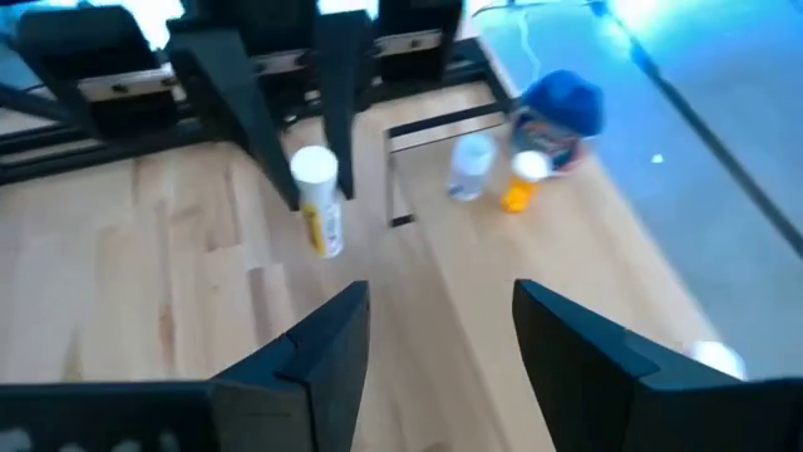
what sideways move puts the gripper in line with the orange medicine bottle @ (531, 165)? Just about 87 mm right.
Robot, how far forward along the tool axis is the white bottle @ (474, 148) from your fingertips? 246 mm more.
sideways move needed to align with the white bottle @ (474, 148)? Looks like 44 mm right.
